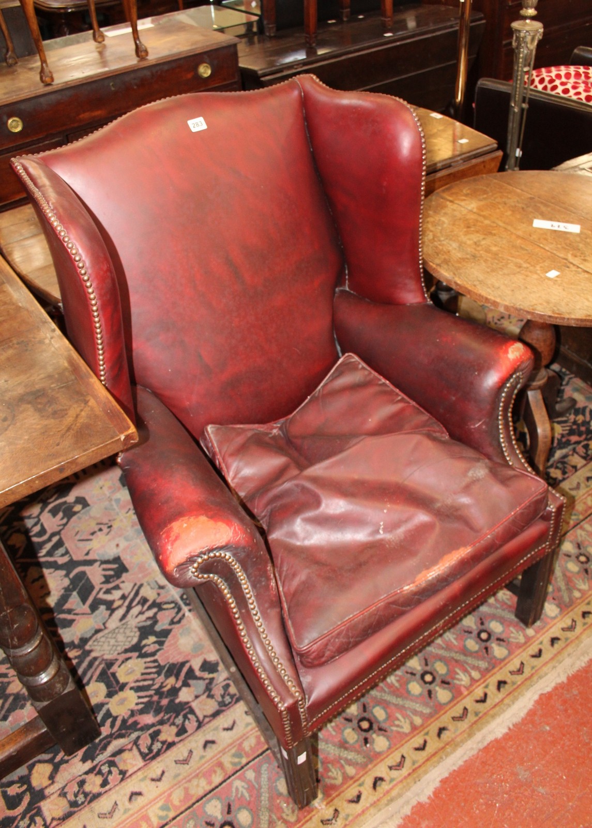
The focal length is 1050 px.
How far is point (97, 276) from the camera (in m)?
1.69
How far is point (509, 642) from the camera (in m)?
2.19
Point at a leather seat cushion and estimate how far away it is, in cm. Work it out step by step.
Location: (368, 506)
Opposite edges: (231, 486), (529, 523)
Span in pixels = sqrt((529 - 231)**2 + (523 - 486)**2) = 300 px
Real span ~ 54.1 cm
Distance from the camera = focal length * real span / span in pixels = 1050 * 54.1 / 300 = 189.3 cm
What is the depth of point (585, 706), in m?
2.08
